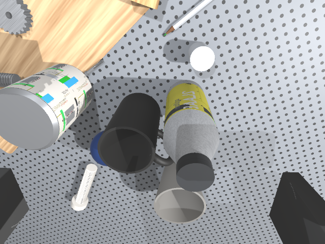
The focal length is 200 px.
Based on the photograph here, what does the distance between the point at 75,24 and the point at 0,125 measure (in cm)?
15.1

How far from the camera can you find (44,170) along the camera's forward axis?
39.2 centimetres

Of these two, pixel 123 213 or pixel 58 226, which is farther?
pixel 58 226

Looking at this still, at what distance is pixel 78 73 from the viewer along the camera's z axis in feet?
0.918

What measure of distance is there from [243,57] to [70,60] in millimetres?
238

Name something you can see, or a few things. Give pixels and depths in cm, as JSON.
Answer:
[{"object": "can", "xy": [43, 106], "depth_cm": 20.2}, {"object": "cylinder", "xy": [201, 56], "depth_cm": 23.9}, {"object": "mug", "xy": [131, 143], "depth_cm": 29.8}, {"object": "cup", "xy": [177, 199], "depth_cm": 35.6}, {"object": "bolt", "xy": [93, 67], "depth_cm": 28.7}, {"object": "gear", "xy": [15, 17], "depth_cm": 25.3}]

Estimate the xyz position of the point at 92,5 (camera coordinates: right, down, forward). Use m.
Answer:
(-0.087, -0.144, 0.254)

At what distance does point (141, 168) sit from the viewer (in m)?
0.246

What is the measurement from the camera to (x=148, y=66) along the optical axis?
287 mm

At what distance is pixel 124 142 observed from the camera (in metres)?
0.293

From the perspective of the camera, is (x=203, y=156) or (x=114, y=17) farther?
(x=114, y=17)

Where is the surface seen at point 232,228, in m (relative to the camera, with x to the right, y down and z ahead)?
(0.153, 0.233, 0.446)

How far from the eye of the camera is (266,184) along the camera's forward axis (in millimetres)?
380

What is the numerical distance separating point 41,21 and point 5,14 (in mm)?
39

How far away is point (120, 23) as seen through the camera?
0.262 meters

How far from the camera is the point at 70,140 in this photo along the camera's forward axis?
35.5 centimetres

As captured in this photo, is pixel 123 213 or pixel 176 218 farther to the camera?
pixel 123 213

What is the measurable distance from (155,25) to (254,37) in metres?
0.127
